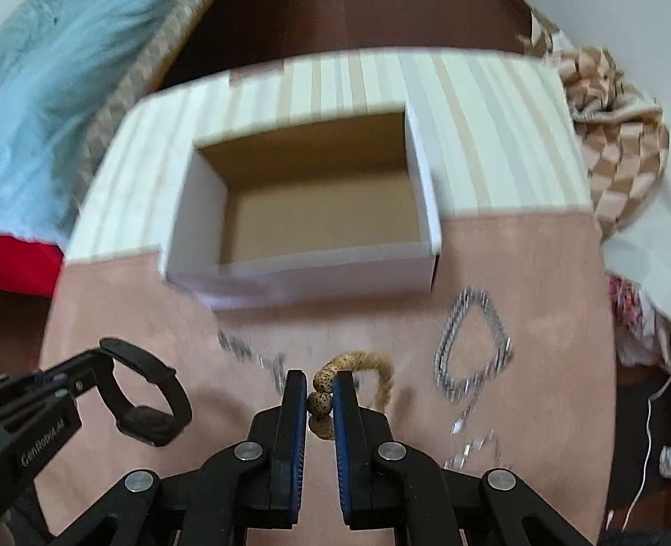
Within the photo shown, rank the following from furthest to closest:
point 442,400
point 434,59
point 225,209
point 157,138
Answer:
point 157,138, point 434,59, point 225,209, point 442,400

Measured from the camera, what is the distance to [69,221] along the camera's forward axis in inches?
16.15

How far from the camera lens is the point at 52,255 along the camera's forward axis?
45.8 cm

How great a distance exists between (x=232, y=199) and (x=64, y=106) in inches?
13.80

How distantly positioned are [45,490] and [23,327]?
103.6 centimetres

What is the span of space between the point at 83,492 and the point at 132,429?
21.0cm

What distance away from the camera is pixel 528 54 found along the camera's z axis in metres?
0.655

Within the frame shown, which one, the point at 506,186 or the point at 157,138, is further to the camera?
the point at 157,138

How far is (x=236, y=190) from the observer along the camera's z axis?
32.0cm

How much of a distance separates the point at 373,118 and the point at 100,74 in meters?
0.492

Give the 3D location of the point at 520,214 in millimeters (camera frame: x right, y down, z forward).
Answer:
(151, -49, 261)

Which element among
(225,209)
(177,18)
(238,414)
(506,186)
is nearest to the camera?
(238,414)

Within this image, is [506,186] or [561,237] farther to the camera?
[506,186]

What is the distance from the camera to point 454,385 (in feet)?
0.737

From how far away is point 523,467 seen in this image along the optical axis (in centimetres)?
19.2

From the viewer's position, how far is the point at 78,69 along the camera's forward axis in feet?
1.241

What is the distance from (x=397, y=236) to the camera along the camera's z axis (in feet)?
0.888

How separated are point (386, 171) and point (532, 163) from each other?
0.449ft

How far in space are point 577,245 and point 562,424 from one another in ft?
0.461

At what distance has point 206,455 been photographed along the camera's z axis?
0.235m

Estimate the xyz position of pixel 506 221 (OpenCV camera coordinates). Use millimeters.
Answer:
(138, -43, 261)

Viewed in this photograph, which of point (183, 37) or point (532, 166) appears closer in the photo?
point (532, 166)

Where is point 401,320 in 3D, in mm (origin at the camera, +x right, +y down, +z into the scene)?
(47, 34, 249)
